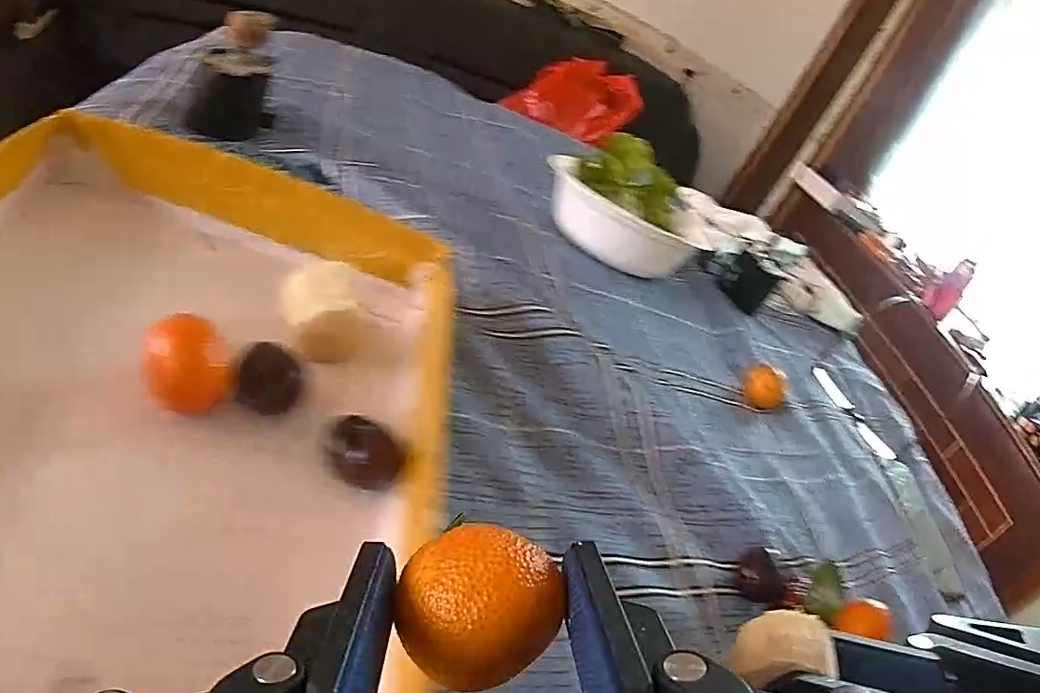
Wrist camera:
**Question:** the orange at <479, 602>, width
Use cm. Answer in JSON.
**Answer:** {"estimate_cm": 3.5}

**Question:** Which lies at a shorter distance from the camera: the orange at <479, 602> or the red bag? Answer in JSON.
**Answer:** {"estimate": "orange"}

